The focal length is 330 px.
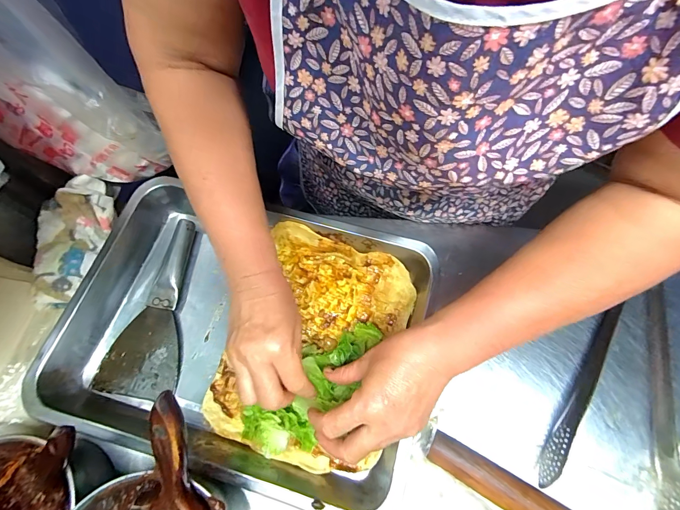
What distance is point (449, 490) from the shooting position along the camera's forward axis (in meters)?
0.335

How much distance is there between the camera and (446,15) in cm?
13.9

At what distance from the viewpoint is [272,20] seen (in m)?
0.204

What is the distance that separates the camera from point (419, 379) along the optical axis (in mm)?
284

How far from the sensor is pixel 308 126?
271 millimetres

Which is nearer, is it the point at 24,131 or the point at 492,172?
the point at 492,172

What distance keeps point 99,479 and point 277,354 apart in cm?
24.3

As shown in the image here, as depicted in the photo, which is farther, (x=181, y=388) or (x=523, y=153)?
(x=181, y=388)

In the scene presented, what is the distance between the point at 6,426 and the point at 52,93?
0.345m

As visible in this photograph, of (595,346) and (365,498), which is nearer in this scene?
(365,498)

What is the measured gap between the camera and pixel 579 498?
36.4 centimetres

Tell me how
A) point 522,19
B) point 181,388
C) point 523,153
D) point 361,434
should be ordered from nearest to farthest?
point 522,19 < point 523,153 < point 361,434 < point 181,388

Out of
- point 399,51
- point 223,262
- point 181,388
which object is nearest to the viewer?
point 399,51

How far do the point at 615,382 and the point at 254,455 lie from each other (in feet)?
1.381

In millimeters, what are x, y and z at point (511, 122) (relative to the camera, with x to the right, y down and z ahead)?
(103, -80, 199)

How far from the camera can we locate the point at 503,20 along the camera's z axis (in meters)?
0.133

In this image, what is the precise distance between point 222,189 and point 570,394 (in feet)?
1.440

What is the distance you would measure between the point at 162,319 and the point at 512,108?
16.57 inches

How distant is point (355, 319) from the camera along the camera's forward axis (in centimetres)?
41.0

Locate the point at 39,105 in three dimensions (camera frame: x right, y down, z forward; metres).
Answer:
(-0.316, -0.157, 0.349)

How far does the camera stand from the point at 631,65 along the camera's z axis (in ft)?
0.535

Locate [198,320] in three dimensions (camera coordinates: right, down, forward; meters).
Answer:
(-0.178, 0.083, 0.419)

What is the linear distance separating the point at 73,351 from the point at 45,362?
0.032 meters
